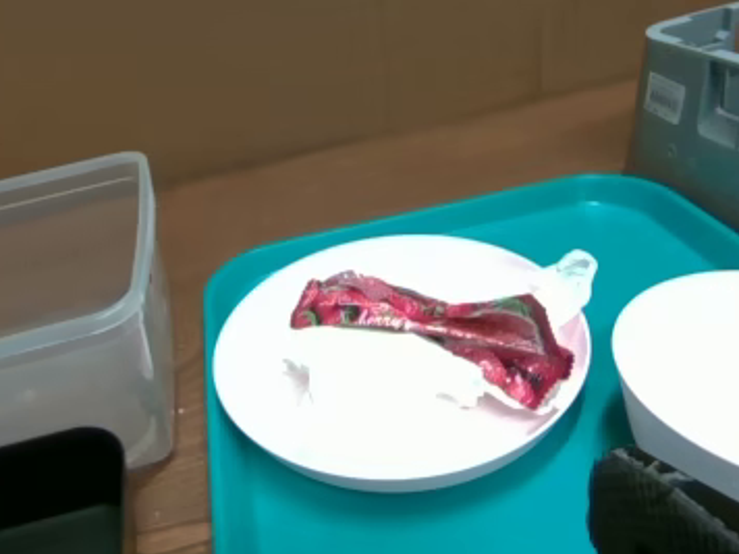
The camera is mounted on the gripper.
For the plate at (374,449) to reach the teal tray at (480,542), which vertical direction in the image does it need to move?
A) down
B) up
A
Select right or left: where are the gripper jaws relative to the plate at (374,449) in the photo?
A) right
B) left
B
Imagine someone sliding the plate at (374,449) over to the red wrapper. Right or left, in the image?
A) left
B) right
B
